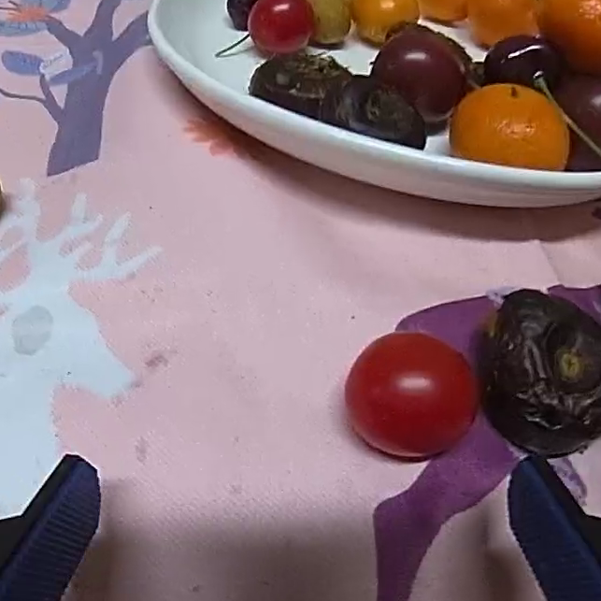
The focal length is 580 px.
Does the small round red tomato at (411, 390) stretch wider than 51 millimetres? Return a boolean. Answer: False
Which lies at the greater depth: the big mandarin at (499, 124) or the small round red tomato at (411, 390)? Answer: The big mandarin.
